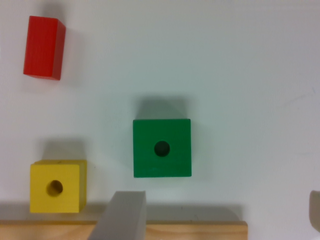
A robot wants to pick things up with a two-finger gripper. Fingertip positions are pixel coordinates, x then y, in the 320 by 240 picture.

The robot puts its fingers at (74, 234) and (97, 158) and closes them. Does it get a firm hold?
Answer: No

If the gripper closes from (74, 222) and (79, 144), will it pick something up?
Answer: Yes

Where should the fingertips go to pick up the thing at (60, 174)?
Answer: [[27, 183], [95, 183]]

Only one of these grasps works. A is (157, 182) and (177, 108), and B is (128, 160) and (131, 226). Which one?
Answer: A

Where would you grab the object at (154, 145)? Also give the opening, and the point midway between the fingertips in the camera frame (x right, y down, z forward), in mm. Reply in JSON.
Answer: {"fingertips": [[124, 147], [199, 146]], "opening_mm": 82, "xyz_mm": [2, 30, 335]}

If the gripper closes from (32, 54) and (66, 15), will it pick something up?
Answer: No

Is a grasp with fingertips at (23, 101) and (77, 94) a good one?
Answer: No

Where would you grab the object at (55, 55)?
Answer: [[23, 47], [72, 54]]

